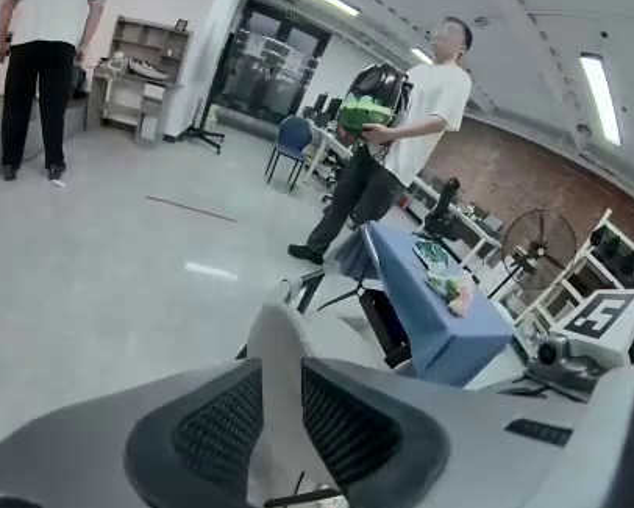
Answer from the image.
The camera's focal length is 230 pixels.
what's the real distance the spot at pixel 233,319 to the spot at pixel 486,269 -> The distance is about 386.8 centimetres.
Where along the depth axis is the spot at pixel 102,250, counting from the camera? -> About 92.6 centimetres from the camera.
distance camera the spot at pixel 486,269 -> Somewhere near 340.5 centimetres.
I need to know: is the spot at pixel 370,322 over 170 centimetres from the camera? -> Nope.
